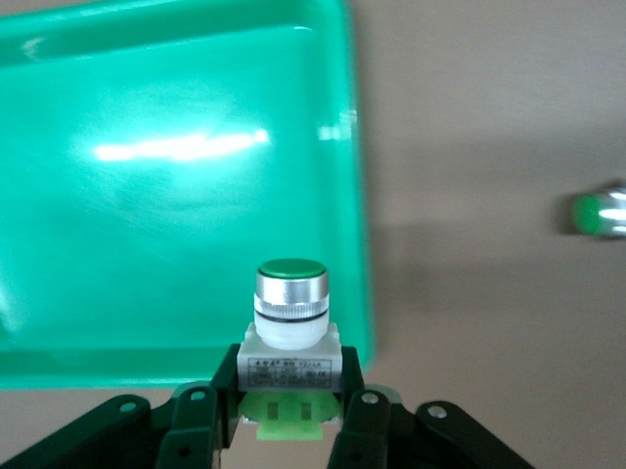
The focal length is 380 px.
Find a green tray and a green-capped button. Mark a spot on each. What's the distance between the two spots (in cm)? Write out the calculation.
Green tray: pixel (179, 134), depth ≈ 25.2 cm
Green-capped button: pixel (290, 269), depth ≈ 14.2 cm
Offset in the image plane ≈ 11.5 cm
Depth offset = 25.2 − 14.2 = 11.0 cm
Total distance = √(offset in the image plane² + depth offset²) = √(11.5² + 11.0²) = 15.9 cm
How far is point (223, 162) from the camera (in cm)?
25.3
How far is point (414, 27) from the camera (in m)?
0.22
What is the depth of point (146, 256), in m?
0.27
